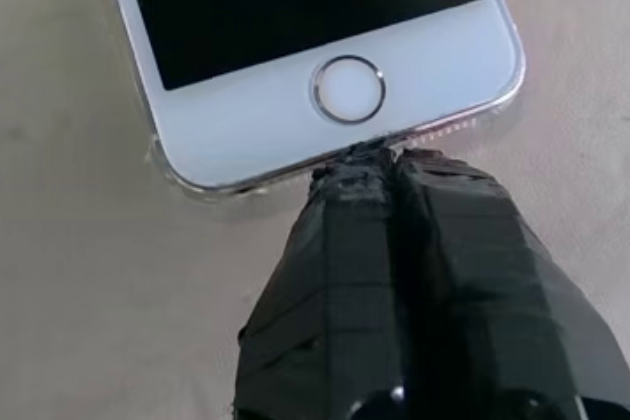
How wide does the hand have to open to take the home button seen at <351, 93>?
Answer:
Around 1.1 centimetres across.
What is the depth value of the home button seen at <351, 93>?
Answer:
I'd estimate 10.8 centimetres.
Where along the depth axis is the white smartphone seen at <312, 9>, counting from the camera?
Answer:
About 11.0 centimetres.
